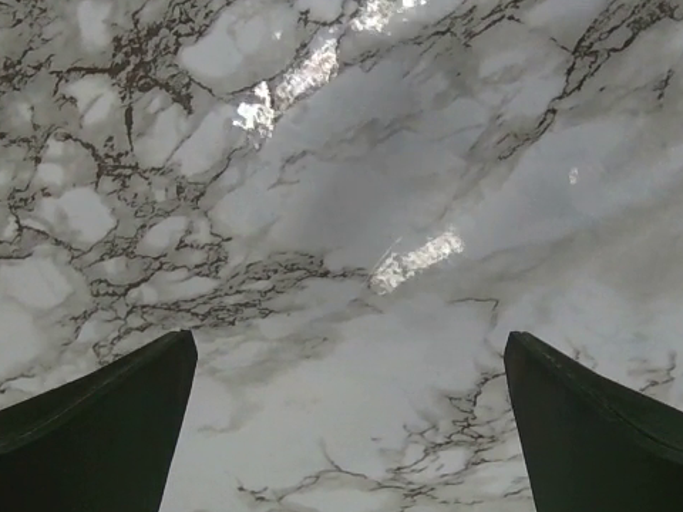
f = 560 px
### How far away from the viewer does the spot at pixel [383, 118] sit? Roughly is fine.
Around 0.17 m.

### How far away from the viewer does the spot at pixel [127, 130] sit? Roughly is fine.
Around 0.19 m.

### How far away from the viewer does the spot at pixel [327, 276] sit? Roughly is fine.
Around 0.20 m.

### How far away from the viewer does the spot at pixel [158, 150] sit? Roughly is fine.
Around 0.20 m.

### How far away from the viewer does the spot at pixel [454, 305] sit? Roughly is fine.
Around 0.20 m.

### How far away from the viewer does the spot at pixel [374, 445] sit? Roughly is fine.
Around 0.23 m.

